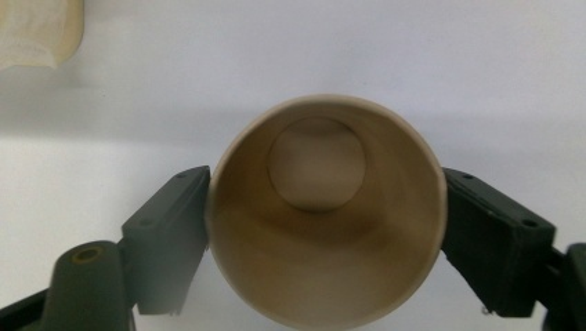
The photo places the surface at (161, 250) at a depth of 6.5cm.
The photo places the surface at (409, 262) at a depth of 8.7cm.
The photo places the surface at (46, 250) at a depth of 19.2cm.
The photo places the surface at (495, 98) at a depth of 15.9cm.
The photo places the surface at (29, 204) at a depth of 18.5cm.
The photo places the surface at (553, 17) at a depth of 14.9cm.
